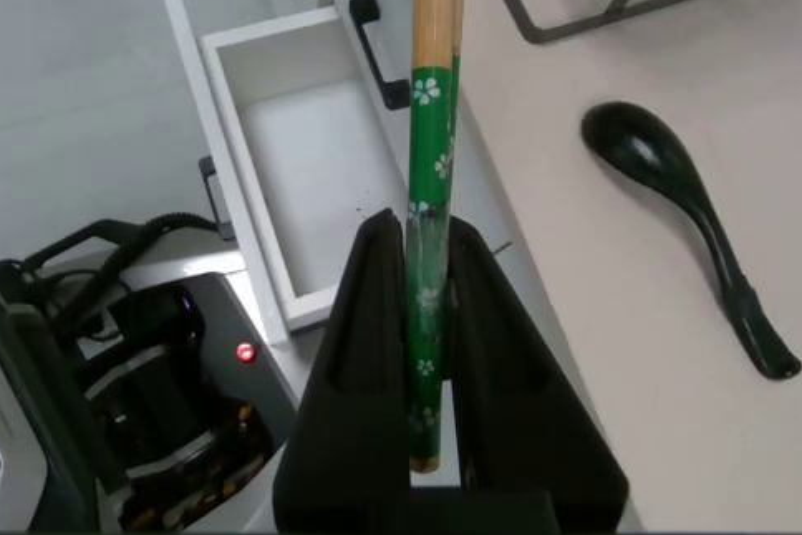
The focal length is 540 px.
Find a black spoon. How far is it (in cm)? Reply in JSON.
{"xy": [627, 136], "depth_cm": 25.0}
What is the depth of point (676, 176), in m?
0.243
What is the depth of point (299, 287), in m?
0.658
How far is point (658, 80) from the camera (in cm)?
27.6
